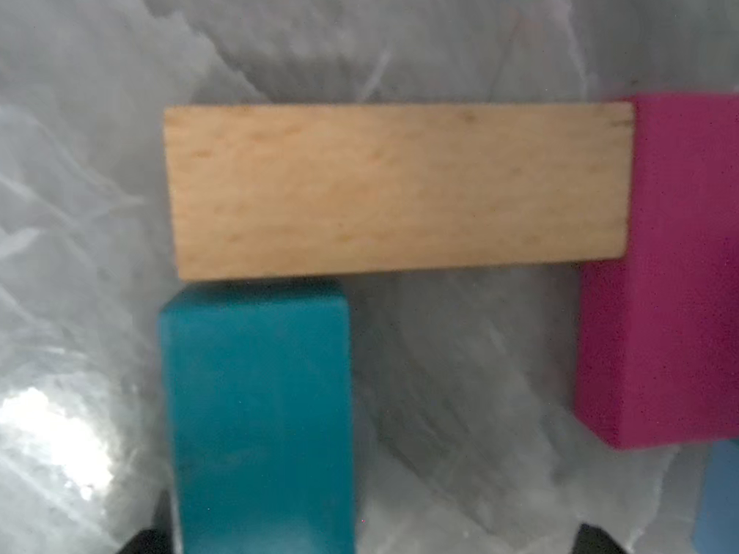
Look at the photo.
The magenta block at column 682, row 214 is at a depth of eight centimetres.
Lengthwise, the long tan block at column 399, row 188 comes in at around seven centimetres.
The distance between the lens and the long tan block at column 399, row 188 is seven centimetres.
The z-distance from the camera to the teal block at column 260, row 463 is eight centimetres.
